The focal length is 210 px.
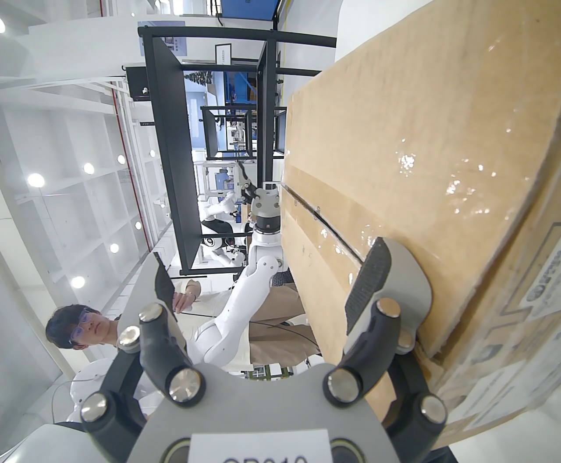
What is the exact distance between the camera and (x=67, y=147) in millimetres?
3501

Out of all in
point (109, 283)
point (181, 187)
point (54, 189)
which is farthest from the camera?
point (109, 283)

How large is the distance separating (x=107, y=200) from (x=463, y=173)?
18.530 ft

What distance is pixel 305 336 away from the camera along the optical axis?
906 mm

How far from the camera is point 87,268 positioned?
385.4cm

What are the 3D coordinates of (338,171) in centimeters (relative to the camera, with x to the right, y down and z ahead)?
(4.4, -4.2, 14.9)

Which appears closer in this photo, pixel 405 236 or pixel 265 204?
pixel 405 236

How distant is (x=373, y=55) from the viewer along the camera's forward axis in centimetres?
10.0

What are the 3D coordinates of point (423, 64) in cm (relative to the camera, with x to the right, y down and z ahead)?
(5.5, -6.2, 7.2)

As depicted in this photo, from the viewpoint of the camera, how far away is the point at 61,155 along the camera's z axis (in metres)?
3.414

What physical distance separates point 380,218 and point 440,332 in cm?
5.3

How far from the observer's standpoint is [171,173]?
649 mm

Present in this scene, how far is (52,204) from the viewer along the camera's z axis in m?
3.289

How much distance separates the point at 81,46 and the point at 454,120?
4322 mm

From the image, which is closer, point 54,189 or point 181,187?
point 181,187

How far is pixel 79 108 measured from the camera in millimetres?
3579

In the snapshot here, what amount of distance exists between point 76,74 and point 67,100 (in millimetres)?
1104

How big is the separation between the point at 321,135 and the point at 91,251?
5154 mm

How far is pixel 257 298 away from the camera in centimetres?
50.1

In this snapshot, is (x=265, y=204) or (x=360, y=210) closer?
(x=360, y=210)

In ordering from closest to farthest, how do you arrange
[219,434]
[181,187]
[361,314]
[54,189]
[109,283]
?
1. [219,434]
2. [361,314]
3. [181,187]
4. [54,189]
5. [109,283]

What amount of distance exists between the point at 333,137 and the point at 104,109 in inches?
229.45

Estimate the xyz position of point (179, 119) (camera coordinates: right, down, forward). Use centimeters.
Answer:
(-33.9, -39.3, 73.3)
